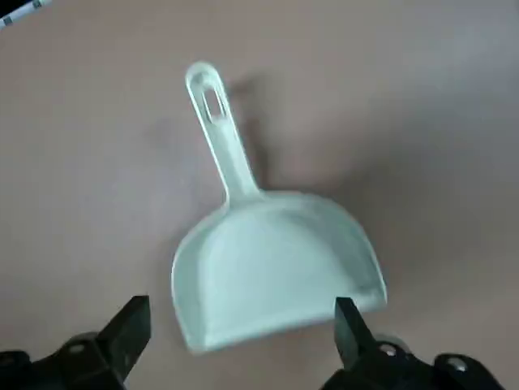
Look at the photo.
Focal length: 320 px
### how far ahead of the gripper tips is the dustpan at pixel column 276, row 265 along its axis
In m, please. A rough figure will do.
0.21

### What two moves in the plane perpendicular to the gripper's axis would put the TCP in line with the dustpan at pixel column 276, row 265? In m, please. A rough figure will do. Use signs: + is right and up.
[0.02, -0.05]

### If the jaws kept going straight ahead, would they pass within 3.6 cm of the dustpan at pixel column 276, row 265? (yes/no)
no

